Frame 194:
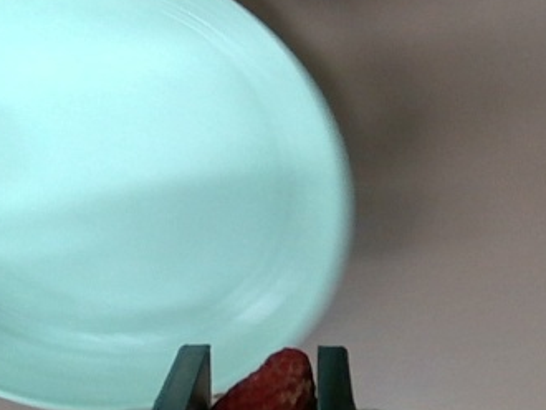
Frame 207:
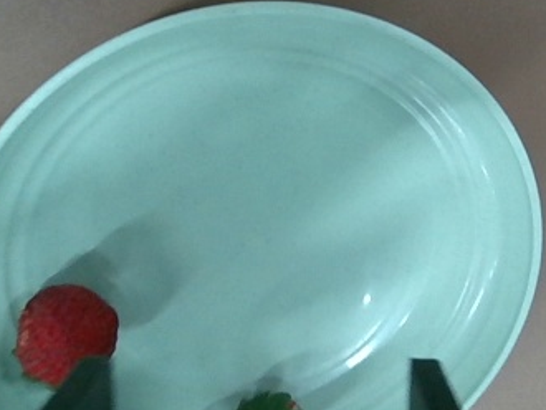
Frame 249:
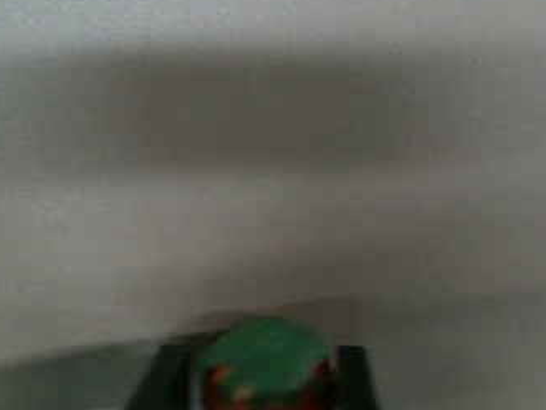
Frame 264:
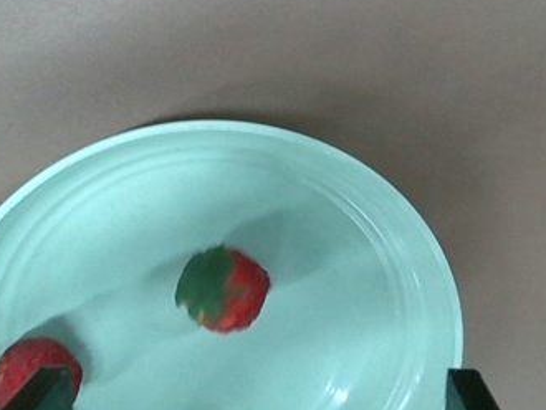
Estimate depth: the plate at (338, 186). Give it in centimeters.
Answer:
24.2 cm.
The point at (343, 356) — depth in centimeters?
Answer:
27.6 cm.
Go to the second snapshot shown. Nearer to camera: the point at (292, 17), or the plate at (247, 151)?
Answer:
The point at (292, 17).
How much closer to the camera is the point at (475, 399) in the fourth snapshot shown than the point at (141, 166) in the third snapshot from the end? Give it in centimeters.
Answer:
7.5 cm.
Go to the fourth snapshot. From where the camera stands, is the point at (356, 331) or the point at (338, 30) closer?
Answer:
The point at (338, 30).
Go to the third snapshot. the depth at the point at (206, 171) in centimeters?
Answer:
14.9 cm.
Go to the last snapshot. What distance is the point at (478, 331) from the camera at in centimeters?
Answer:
28.5 cm.
